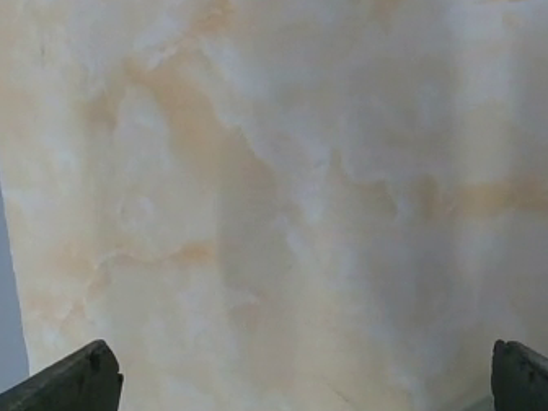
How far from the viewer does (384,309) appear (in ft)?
0.557

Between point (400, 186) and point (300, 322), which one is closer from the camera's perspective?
point (400, 186)

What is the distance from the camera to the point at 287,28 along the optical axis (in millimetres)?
177

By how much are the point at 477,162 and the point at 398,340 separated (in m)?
0.051

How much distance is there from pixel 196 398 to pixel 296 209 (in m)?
0.078

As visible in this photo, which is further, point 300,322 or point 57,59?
point 57,59

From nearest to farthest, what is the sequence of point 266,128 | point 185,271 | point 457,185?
point 457,185
point 266,128
point 185,271

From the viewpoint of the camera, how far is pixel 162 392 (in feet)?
0.727

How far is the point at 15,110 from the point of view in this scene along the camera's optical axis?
0.804 feet

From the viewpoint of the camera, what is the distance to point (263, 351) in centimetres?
19.4

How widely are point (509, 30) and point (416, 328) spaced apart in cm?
7.6

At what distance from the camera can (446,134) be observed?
0.510ft

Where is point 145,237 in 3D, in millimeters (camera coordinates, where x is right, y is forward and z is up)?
(-43, 216, -11)

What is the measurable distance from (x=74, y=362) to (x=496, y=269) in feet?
0.324

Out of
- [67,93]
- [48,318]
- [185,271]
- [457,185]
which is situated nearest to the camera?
[457,185]

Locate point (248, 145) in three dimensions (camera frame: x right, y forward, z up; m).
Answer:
(-0.007, 0.188, 0.017)

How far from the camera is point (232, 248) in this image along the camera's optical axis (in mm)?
196

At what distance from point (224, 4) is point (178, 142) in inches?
1.71

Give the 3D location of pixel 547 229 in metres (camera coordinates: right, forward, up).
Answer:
(0.063, 0.144, -0.005)

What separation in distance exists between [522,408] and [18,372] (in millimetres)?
263

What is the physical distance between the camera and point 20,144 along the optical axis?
0.807 ft

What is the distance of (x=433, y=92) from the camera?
156 millimetres
